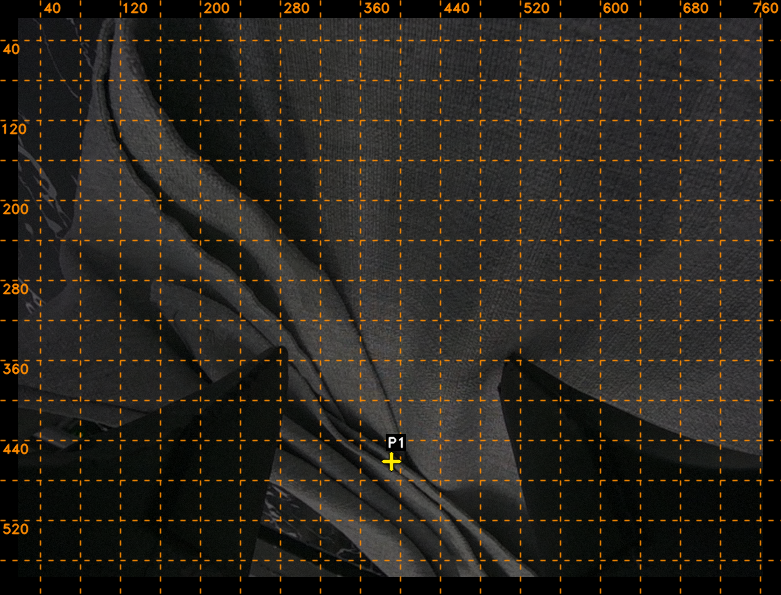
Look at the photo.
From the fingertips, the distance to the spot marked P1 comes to 72 millimeters.
